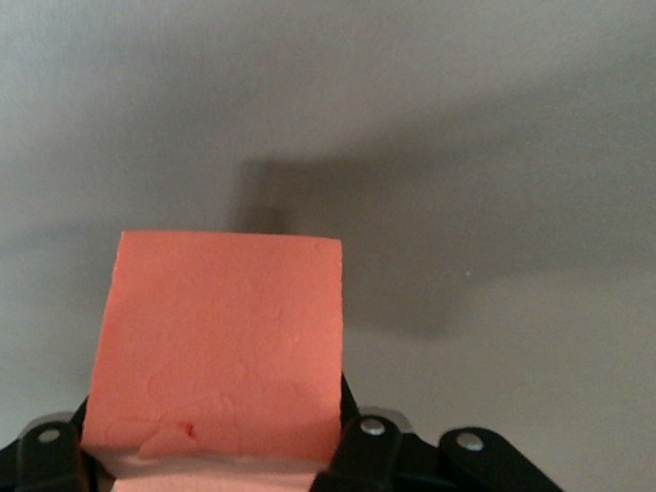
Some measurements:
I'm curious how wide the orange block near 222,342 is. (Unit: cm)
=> Approximately 6.0 cm.
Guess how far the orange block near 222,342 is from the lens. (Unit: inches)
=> About 5.2 in.
